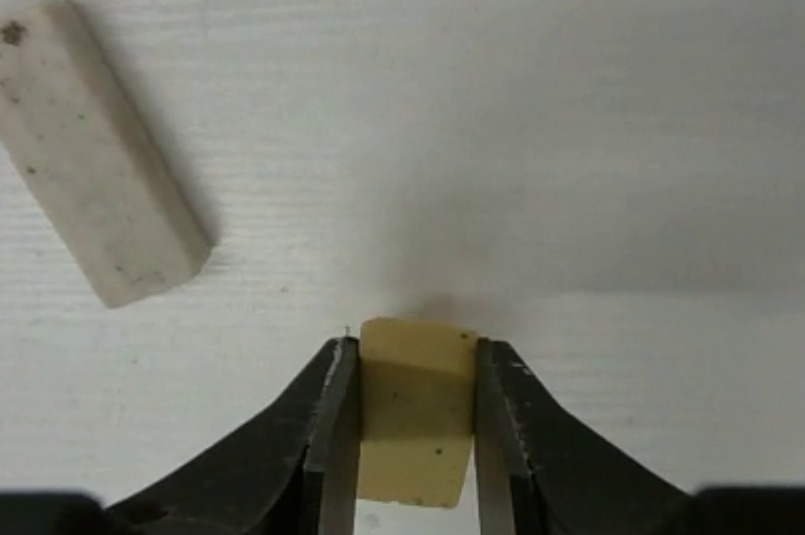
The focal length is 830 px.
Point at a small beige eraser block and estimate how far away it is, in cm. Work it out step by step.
Location: (36, 76)
Edges: (3, 19), (158, 292)
Size in the image = sqrt((158 - 3)^2 + (292 - 19)^2) = 314 px
Real size: about 5.5 cm
Distance from the camera = focal length * real size / size in the image = 830 * 5.5 / 314 = 14.5 cm
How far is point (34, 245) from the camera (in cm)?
16.4
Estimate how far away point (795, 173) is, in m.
0.152
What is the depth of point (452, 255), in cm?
16.1
